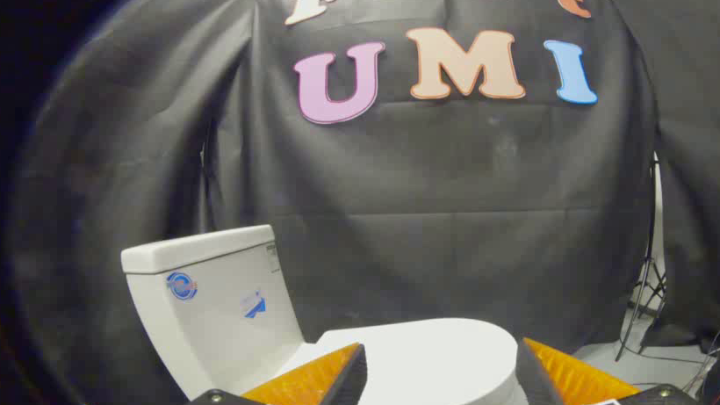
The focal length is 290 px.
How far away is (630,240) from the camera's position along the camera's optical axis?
0.64m

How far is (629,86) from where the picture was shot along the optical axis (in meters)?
0.62

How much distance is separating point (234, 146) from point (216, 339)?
70.7 cm

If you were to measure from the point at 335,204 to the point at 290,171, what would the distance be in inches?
7.86

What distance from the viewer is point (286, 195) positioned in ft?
2.95

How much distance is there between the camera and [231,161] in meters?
0.87

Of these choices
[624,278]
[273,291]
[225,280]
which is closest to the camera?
[225,280]

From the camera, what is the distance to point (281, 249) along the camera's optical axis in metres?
0.90

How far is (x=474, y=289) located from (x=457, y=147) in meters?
0.48

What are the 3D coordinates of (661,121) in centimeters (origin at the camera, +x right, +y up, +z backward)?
(109.3, 44.0, -60.3)

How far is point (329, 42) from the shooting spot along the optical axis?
895mm

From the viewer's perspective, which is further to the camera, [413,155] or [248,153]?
[248,153]

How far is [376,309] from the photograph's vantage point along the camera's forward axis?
0.82 m

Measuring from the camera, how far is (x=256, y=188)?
908 mm

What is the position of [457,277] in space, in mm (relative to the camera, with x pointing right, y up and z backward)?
(272, -244, -761)

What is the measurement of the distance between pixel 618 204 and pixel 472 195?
50.6 centimetres

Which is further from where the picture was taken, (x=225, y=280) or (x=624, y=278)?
(x=624, y=278)

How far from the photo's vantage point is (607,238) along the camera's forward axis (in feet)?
2.15

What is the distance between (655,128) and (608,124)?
315 mm

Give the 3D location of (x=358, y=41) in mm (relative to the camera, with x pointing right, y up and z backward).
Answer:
(-54, 643, -866)

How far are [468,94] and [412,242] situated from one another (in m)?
0.54

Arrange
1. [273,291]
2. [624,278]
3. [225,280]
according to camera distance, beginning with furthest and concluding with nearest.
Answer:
[624,278], [273,291], [225,280]

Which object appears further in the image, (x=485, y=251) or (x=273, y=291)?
(x=485, y=251)
